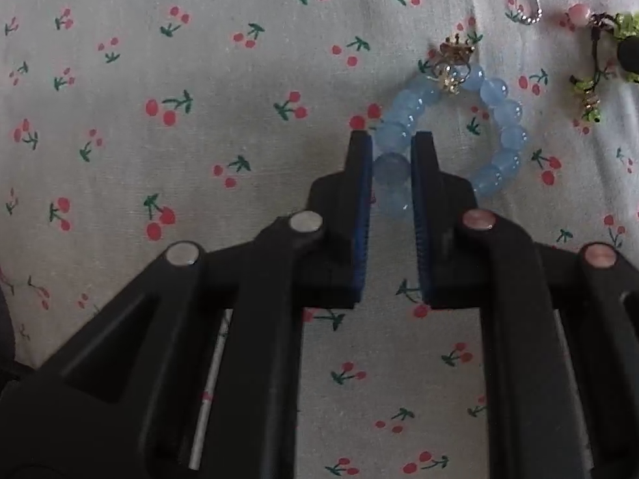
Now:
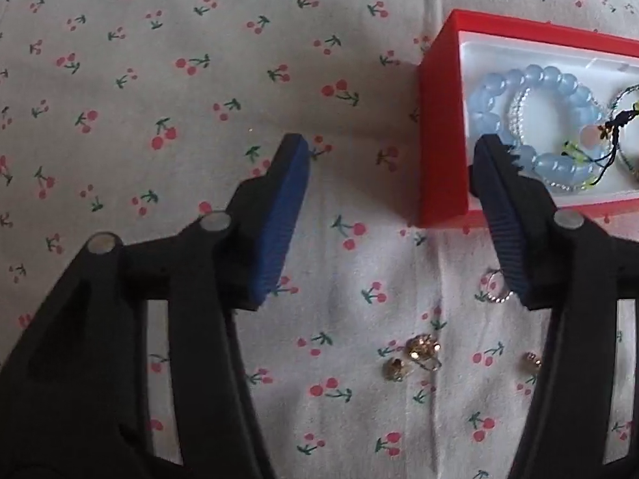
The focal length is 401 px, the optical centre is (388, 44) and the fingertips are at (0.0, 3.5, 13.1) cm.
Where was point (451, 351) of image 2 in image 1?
[494, 70]
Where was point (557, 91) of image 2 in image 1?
out of view
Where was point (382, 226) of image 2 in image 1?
out of view
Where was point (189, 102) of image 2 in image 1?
out of view
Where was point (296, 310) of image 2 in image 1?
[327, 18]
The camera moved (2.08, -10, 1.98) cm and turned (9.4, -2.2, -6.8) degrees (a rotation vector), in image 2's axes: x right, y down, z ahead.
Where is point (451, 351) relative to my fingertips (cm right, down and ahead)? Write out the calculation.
In image 1: (494, 70)
Lens distortion: too large to triangulate
Depth by eye ≈ 14.4 cm
Right of the camera ≈ 2.9 cm
Down from the camera ≈ 14.2 cm
Offset = (right, down, depth) - fingertips = (2.9, 14.2, 14.4) - (0.0, 3.5, 13.1) = (2.9, 10.7, 1.3) cm
Between the fingers? no
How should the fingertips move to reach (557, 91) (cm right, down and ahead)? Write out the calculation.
In image 1: out of view, so can't triangulate
Depth by eye ≈ 18.9 cm
Right of the camera ≈ 8.5 cm
Down from the camera ≈ 2.4 cm
Offset = (right, down, depth) - fingertips = (8.5, 2.4, 18.9) - (0.0, 3.5, 13.1) = (8.5, -1.1, 5.8) cm
Between the fingers? no
